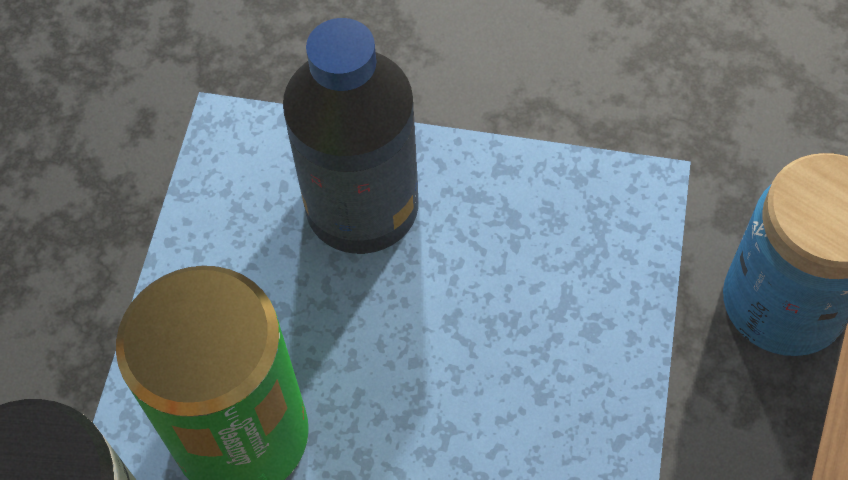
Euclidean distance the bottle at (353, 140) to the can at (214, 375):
5.2in.
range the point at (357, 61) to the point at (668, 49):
9.5in.
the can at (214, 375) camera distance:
19.4in.
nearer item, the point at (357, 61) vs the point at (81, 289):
The point at (357, 61).
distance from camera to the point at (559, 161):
26.7in.
